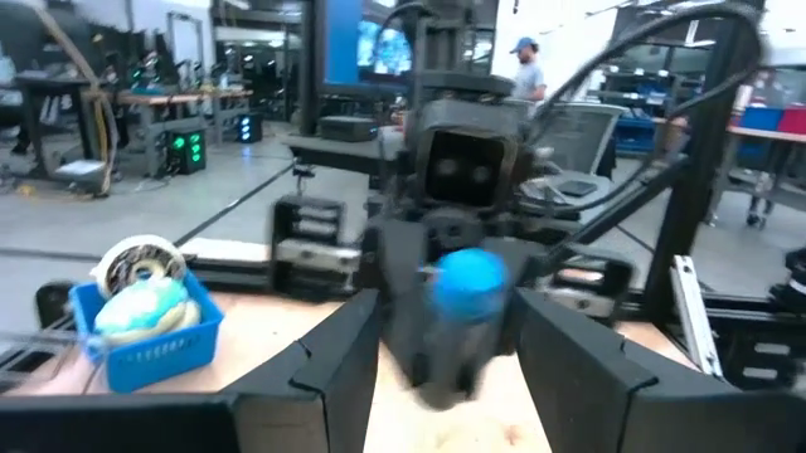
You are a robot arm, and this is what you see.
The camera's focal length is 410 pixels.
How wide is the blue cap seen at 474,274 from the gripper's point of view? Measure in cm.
I'd say 1.8 cm.
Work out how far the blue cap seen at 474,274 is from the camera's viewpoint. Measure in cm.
Estimated at 10.6 cm.
